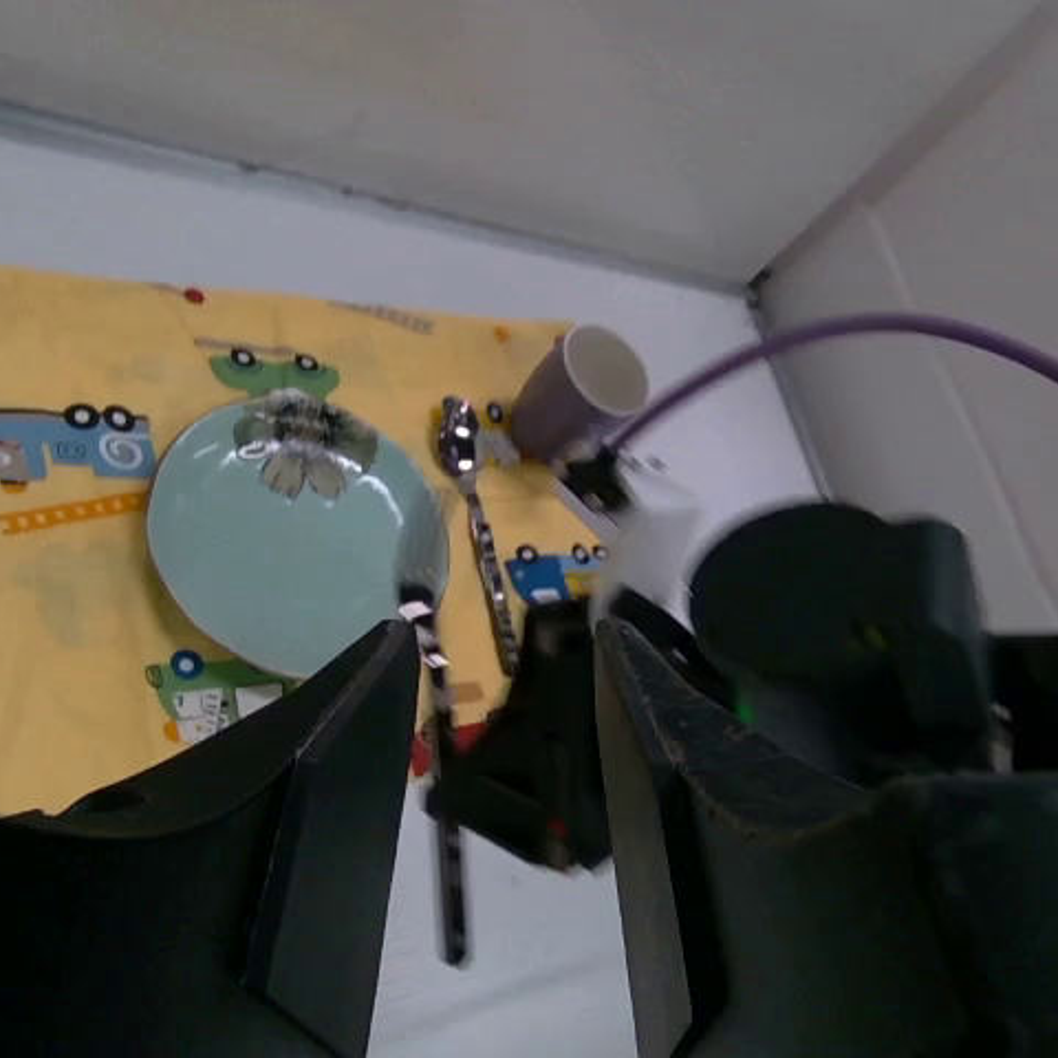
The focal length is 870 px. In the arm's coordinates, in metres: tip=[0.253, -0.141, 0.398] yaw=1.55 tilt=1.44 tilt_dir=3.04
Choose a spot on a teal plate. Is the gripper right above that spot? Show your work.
Teal plate: pixel (281, 578)
Going straight down, the gripper lands at: (122, 903)
Offset right in the image ≈ 0.050 m
Offset up in the image ≈ 0.195 m
Image right, in the arm's axes = (cos(yaw), sin(yaw)) = (cos(1.55), sin(1.55)) = (0.021, 1.000)
Image up, in the arm's axes = (-sin(yaw), cos(yaw)) = (-1.000, 0.021)
Move = offset right × image right + offset up × image up = 0.050 × (0.021, 1.000) + 0.195 × (-1.000, 0.021) = (-0.194, 0.054) m
Goal = tip + move = (0.253, -0.141) + (-0.194, 0.054) = (0.059, -0.087) m
Distance to move = √((-0.194)² + 0.054²) = 0.201 m
Lined up (within 0.02 m)? 0.201 ≥ 0.02, so no
